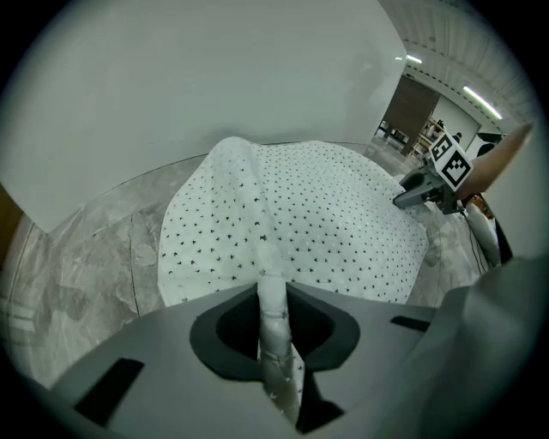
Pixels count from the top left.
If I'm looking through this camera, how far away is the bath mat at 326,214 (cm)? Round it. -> 16 cm.
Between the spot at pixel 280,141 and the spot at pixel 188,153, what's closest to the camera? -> The spot at pixel 188,153.
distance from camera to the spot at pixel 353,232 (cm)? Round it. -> 15 cm.
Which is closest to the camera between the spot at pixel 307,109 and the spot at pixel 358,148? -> The spot at pixel 307,109.
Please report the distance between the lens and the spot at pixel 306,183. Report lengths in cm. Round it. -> 20 cm.
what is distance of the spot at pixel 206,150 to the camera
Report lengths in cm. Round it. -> 25 cm.
